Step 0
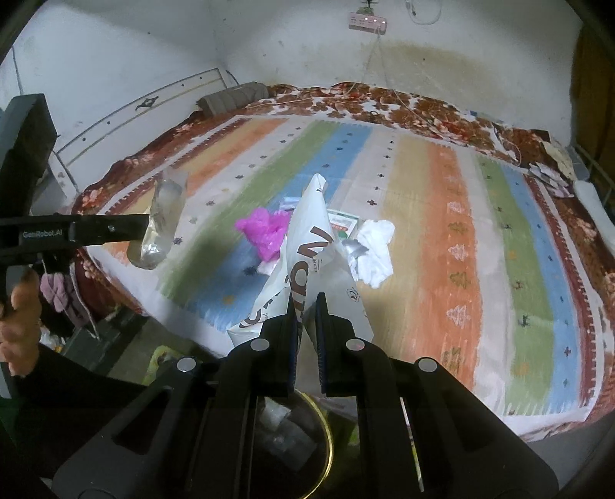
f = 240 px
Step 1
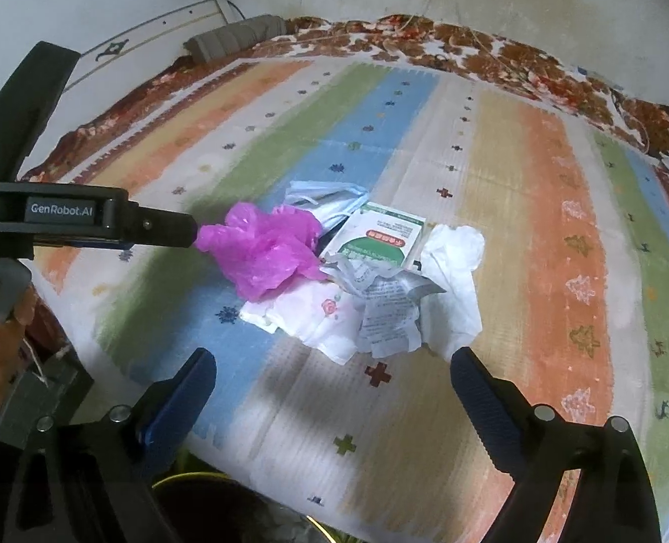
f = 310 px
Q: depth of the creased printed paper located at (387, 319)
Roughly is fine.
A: 9 in.
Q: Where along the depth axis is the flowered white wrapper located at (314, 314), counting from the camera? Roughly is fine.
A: 10 in.
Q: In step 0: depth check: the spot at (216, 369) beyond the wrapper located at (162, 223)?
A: No.
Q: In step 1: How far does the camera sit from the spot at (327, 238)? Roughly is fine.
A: 12 in.
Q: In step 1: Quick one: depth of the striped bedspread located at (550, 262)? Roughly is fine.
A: 11 in.
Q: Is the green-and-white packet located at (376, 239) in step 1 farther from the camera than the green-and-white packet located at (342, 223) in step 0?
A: No.
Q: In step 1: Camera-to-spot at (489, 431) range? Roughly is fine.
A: 3 in.
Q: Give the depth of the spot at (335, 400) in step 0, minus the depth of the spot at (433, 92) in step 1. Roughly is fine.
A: -11 in.
